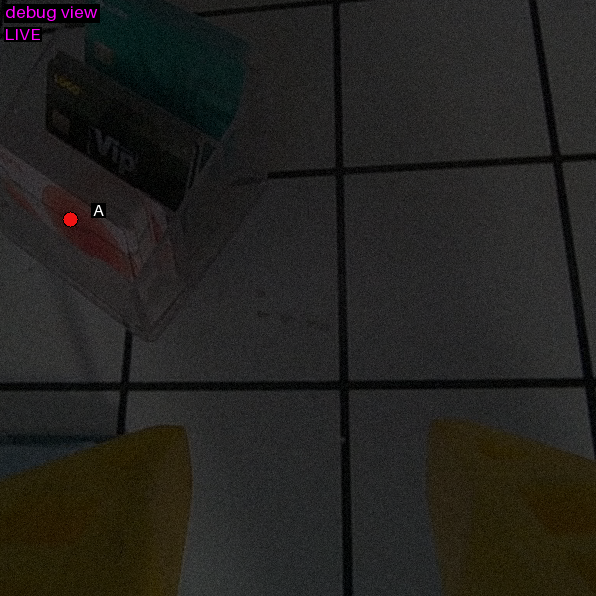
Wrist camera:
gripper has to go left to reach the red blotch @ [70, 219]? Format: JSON {"value": true}
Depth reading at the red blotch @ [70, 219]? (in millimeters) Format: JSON {"value_mm": 265}
